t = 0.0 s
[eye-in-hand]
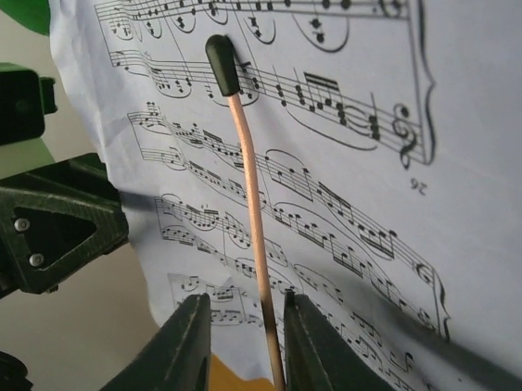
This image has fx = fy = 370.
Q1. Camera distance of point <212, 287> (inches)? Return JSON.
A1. {"result_in": 7.6}

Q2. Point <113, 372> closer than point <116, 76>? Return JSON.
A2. {"result": false}

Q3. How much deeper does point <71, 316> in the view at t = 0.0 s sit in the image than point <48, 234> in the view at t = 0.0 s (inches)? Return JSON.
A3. {"result_in": 22.8}

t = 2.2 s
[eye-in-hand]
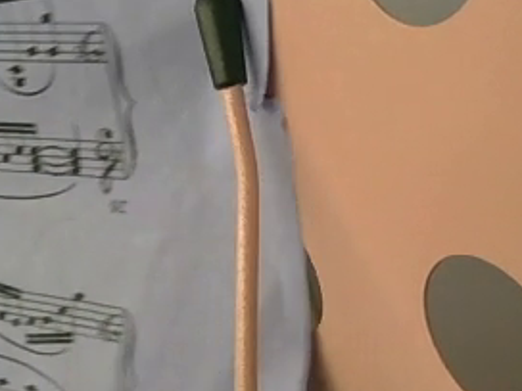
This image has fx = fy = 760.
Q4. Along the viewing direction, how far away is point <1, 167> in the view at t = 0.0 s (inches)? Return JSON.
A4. {"result_in": 7.9}

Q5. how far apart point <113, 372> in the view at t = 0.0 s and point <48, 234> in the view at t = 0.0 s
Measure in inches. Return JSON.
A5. {"result_in": 31.8}

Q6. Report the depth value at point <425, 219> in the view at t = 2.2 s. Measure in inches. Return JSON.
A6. {"result_in": 3.6}

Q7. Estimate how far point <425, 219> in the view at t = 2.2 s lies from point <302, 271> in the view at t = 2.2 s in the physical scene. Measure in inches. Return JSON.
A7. {"result_in": 1.0}

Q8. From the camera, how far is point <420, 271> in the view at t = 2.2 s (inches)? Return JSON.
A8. {"result_in": 3.7}

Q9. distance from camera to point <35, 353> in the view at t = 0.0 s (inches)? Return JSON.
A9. {"result_in": 29.4}

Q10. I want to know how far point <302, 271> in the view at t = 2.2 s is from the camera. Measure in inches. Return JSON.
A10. {"result_in": 4.4}

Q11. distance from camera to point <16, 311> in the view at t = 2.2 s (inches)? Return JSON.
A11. {"result_in": 4.9}

